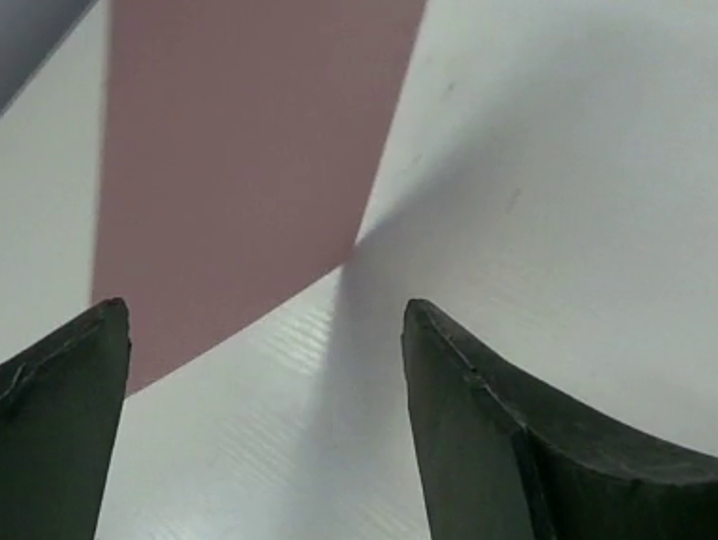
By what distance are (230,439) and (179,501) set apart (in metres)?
0.043

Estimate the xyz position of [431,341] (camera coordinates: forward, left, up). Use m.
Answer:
(0.123, -0.012, -0.012)

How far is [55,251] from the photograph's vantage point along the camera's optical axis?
1.582 ft

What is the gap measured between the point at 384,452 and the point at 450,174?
16.9 centimetres

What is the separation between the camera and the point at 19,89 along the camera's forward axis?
0.572m

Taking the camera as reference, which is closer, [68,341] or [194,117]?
[68,341]

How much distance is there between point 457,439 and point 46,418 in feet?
0.188

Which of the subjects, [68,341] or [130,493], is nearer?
[68,341]

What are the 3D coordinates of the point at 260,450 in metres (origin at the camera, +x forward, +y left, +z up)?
(0.409, 0.055, -0.099)

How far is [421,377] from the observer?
13.2 centimetres

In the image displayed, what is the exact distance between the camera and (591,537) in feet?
0.198

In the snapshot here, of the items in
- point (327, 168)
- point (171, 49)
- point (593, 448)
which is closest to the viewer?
point (593, 448)

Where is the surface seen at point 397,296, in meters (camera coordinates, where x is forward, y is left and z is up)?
(0.429, -0.021, -0.015)

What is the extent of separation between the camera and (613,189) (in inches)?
17.01

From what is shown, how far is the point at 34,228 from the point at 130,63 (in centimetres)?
31.3

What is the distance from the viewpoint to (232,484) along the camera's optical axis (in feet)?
1.326

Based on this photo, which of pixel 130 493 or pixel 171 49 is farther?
pixel 130 493

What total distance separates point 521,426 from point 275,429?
339mm

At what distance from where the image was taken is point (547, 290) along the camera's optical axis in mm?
416

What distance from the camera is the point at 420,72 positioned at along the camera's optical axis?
48.6 centimetres

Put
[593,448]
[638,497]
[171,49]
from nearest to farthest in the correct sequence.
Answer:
[638,497], [593,448], [171,49]

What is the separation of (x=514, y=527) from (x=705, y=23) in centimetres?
46.4

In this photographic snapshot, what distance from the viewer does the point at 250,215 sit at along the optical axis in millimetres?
324
